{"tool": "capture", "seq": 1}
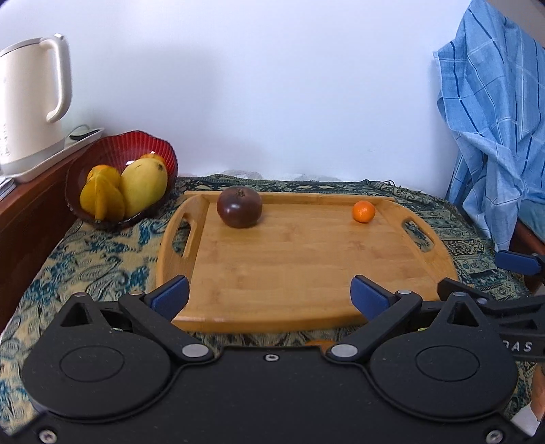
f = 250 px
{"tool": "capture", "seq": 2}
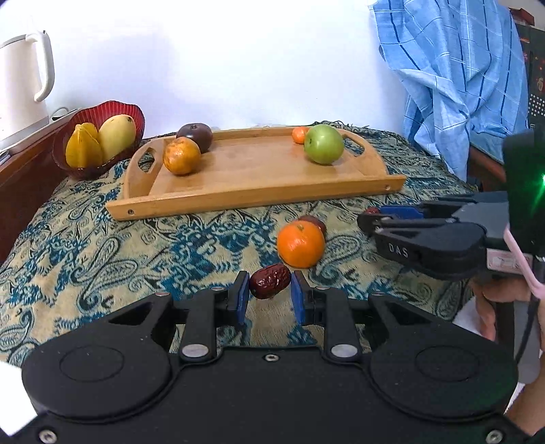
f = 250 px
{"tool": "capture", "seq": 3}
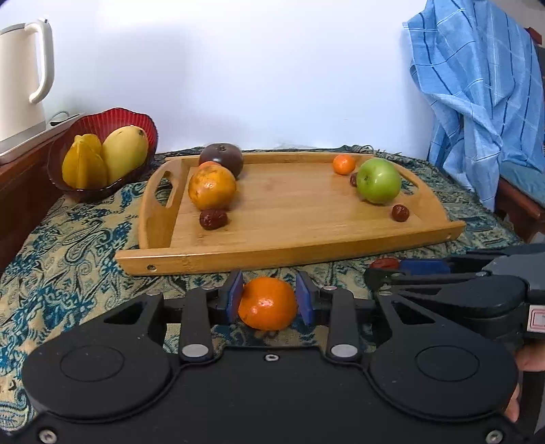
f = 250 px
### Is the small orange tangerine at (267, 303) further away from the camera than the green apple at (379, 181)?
No.

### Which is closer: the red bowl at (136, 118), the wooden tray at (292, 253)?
wooden tray

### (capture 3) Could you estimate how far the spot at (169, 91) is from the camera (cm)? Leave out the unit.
52.2

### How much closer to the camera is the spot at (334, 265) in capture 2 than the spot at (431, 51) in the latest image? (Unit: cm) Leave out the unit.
27.4

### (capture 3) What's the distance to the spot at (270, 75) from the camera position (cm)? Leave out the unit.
54.5

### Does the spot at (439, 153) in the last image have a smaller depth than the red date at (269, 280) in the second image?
No.

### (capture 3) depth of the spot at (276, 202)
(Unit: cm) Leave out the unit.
31.0

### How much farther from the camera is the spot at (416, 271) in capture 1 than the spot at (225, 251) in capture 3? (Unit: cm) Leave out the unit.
9.1

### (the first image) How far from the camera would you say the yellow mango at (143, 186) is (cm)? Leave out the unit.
34.6

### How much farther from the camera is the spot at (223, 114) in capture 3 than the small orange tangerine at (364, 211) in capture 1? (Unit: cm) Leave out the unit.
19.7

